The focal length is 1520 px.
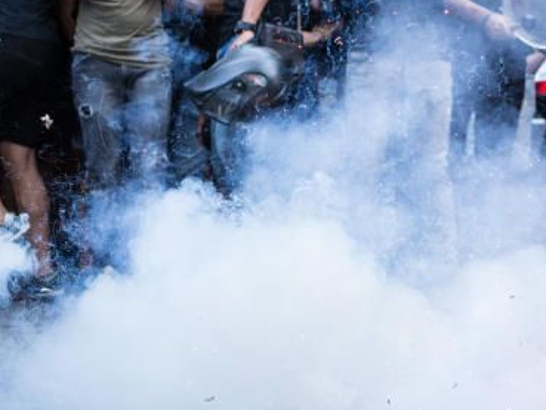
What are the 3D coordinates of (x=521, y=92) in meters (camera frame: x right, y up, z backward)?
(1.16, 0.53, -7.07)

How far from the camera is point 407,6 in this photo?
6464mm

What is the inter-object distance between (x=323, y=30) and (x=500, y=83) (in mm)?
869

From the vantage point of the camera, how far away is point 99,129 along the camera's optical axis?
6645 millimetres

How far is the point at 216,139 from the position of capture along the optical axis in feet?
20.7

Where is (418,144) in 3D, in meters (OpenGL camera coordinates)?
(0.61, 0.26, -6.39)

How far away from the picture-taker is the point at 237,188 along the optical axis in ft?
18.0

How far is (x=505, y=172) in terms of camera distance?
733 cm

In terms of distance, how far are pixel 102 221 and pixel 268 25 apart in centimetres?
108

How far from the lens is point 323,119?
6397 mm

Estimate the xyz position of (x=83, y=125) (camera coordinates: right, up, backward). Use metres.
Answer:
(-0.82, 0.35, -6.67)

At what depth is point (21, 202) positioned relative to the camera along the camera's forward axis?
6710mm

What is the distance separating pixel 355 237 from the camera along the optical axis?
4.62 meters

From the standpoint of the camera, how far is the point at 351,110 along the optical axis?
21.3ft
